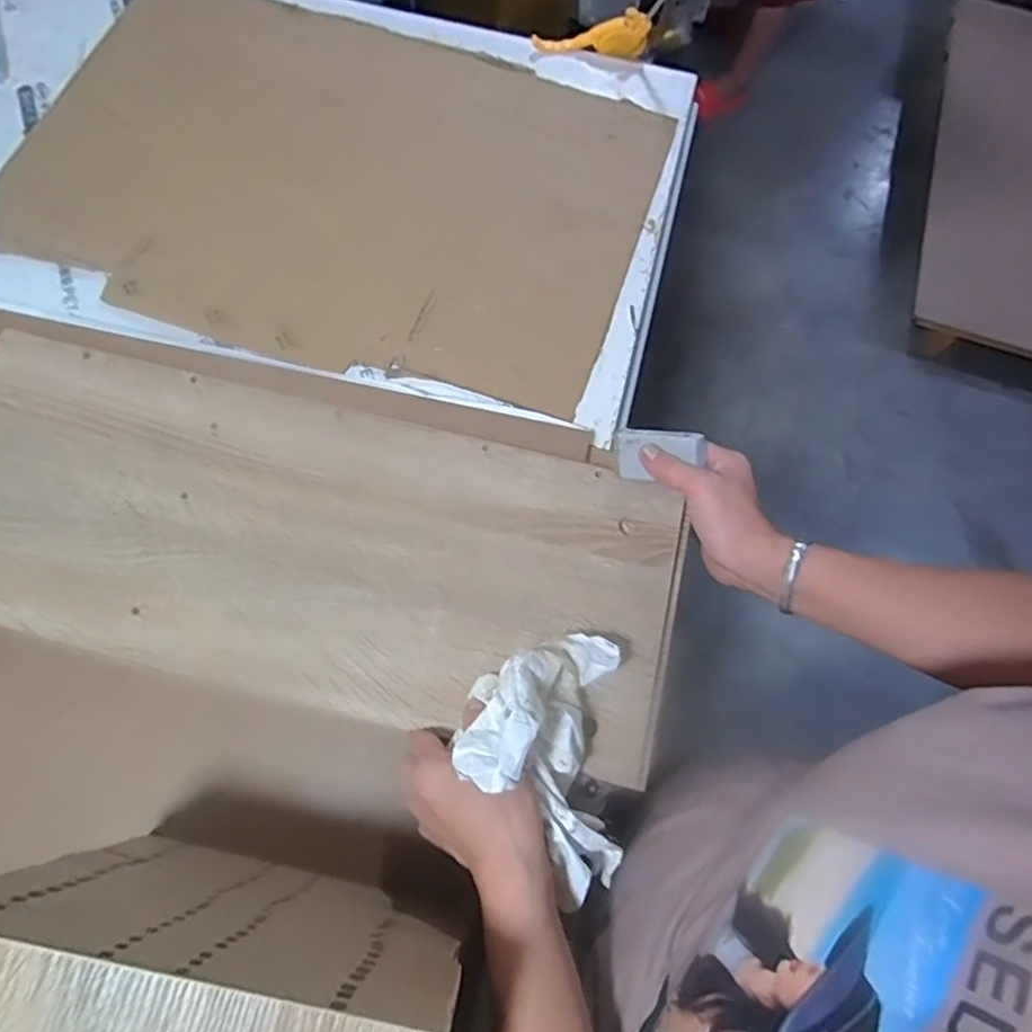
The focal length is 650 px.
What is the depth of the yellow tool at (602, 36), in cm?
72.3
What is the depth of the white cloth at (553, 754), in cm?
41.1
